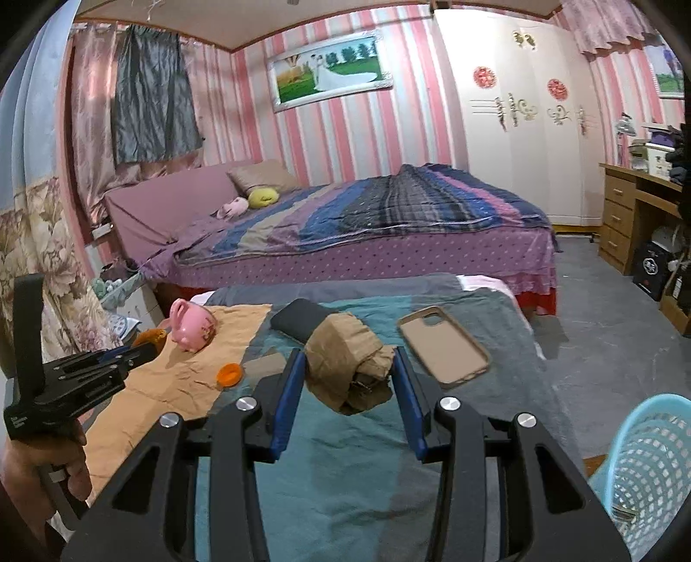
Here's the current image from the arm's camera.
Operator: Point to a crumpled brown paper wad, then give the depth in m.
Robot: (346, 363), 0.112 metres
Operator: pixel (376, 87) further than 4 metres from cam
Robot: No
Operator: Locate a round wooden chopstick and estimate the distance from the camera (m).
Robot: I can't spot any round wooden chopstick.
